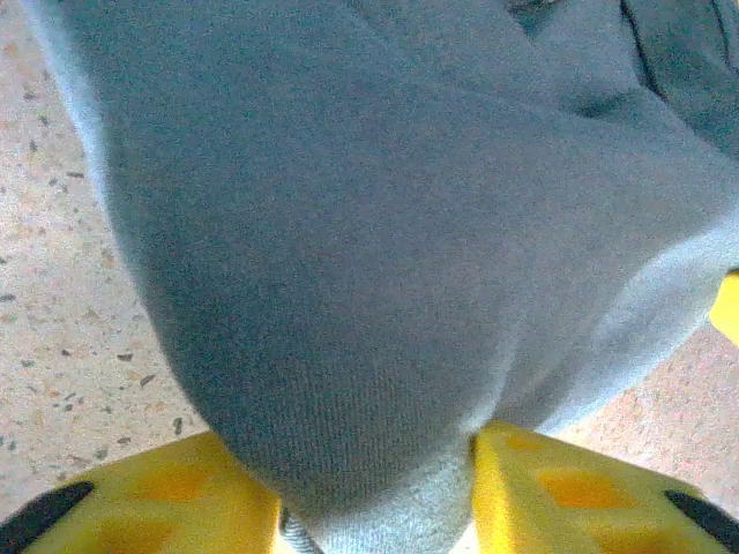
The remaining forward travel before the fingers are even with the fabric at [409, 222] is 0.03 m.
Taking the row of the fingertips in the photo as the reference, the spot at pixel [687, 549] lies below it.
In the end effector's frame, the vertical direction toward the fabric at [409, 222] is up.
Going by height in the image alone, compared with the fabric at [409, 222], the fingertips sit lower.
